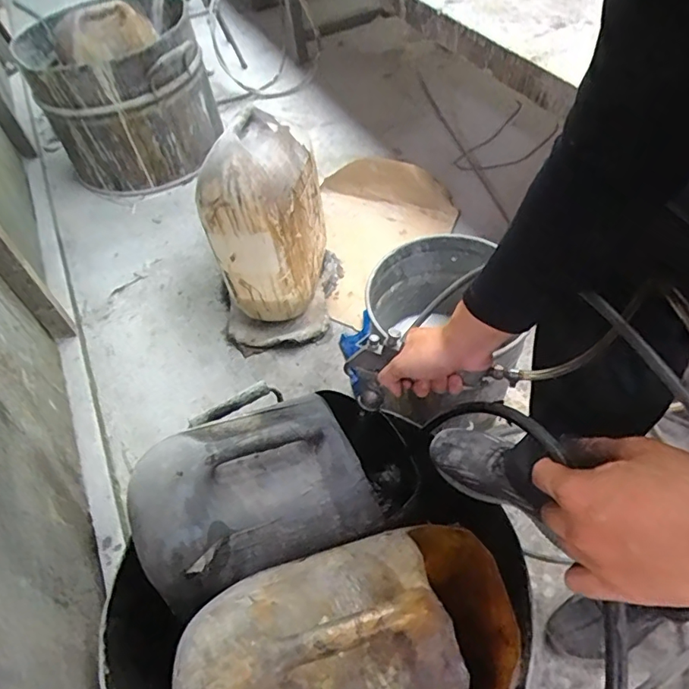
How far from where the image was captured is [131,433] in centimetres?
120.7

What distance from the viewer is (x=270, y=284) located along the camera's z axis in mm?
1181

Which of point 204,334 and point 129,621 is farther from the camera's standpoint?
point 204,334

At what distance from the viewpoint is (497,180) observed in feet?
5.509

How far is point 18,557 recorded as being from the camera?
722 millimetres

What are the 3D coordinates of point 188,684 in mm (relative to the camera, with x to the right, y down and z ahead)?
(-135, 295, 438)

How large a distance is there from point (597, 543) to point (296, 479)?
0.364 meters

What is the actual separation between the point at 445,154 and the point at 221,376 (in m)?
1.099

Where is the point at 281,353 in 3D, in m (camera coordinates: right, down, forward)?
(-0.162, 0.024, 1.293)

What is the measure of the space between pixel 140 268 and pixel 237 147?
0.726 meters

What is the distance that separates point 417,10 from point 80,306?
1251 mm

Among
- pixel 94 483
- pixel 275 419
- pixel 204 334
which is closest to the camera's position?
pixel 275 419

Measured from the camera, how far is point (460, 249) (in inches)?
39.06

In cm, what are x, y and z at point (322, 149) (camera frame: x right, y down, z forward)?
(-8.5, -74.2, 192.7)

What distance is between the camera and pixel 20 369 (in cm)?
98.5

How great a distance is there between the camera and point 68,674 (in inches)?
27.45

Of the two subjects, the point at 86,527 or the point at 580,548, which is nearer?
the point at 580,548

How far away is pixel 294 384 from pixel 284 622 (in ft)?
2.632

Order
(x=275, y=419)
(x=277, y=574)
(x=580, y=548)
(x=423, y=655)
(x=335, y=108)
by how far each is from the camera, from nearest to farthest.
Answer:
(x=580, y=548)
(x=423, y=655)
(x=277, y=574)
(x=275, y=419)
(x=335, y=108)

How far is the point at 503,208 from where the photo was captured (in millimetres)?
1615

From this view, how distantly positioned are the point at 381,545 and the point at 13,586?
20.20 inches

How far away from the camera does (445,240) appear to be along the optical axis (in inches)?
40.13

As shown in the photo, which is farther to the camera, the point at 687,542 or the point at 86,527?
the point at 86,527
